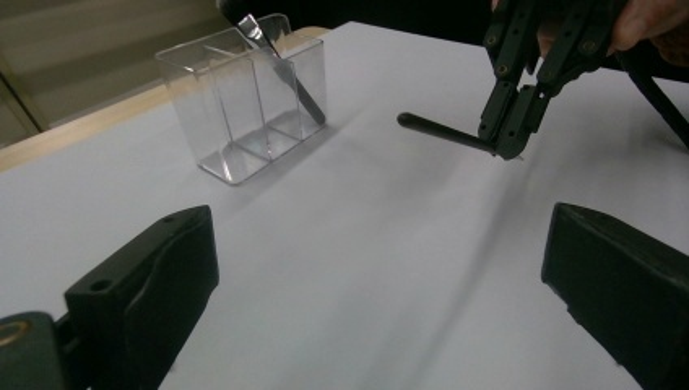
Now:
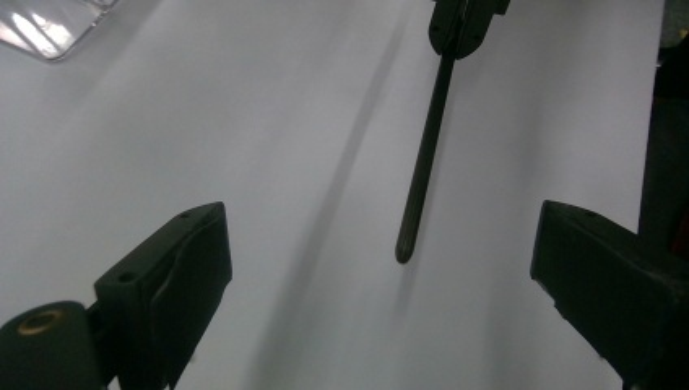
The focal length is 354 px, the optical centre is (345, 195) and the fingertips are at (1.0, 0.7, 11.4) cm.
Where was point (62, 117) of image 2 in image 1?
[228, 216]
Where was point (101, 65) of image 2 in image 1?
[259, 191]
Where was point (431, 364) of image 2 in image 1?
out of view
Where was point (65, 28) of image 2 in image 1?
[244, 171]
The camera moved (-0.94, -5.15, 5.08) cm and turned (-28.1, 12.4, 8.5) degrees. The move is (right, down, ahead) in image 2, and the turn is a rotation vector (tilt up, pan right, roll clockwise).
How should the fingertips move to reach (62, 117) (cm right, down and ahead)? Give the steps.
Same point in image 1: (228, 216)
Lens distortion: small
With the camera's turn undone = (228, 216) rotated by (28.1, -12.4, -8.5) degrees = (109, 53)
Shift in y = 53 - 117 = -64 px
Pixels from centre = 53 - 195 = -142 px
Depth = (focal length * move down - pixels from centre * move ahead) / shift = (354 * (-5.15) - (-142) * 5.08) / (-64) = (-1823.1 - (-721.36)) / (-64) = -1101.74 / (-64) = 17.2 cm
Right of the camera: about -13.9 cm
Down from the camera: about -3.8 cm
From the fingertips = (right, down, depth) - fingertips = (-13.9, -3.8, 17.2) - (1.0, 0.7, 11.4) = (-14.9, -4.5, 5.8) cm
If I closed now, would that point be between the fingertips? no
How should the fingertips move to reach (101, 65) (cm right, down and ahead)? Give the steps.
Same point in image 1: (259, 191)
Lens distortion: small
With the camera's turn undone = (259, 191) rotated by (28.1, -12.4, -8.5) degrees = (138, 15)
Shift in y = 15 - 65 = -50 px
Pixels from centre = 15 - 195 = -180 px
Depth = (focal length * move down - pixels from centre * move ahead) / shift = (354 * (-5.15) - (-180) * 5.08) / (-50) = (-1823.1 - (-914.4)) / (-50) = -908.7 / (-50) = 18.2 cm
Right of the camera = (x - centre x) * depth / focal length = (101 - 345) * 18.2 / 354 = -12.5 cm
Down from the camera = (y - centre y) * depth / focal length = (65 - 195) * 18.2 / 354 = -6.7 cm
From the fingertips = (right, down, depth) - fingertips = (-12.5, -6.7, 18.2) - (1.0, 0.7, 11.4) = (-13.5, -7.4, 6.8) cm
If I closed now, would that point be between the fingertips? no
